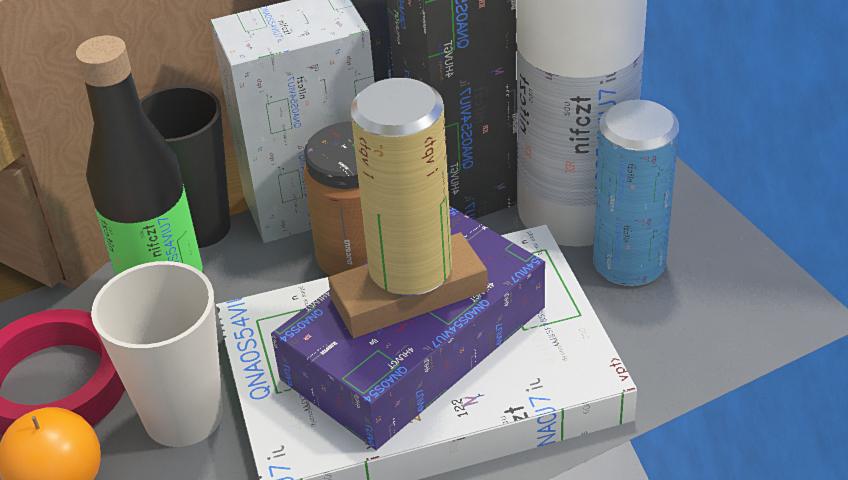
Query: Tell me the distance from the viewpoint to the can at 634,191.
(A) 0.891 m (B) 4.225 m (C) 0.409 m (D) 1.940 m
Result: A
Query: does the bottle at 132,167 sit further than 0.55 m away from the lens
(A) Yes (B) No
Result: A
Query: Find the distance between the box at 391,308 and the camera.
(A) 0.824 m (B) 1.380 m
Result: A
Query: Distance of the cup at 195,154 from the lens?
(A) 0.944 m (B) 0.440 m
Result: A
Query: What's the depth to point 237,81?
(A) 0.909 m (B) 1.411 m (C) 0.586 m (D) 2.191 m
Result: A
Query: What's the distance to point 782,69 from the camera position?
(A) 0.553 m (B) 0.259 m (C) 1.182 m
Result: C
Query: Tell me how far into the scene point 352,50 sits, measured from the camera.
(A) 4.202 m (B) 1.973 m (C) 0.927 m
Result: C
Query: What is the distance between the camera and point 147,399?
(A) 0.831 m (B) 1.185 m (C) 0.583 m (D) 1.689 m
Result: A
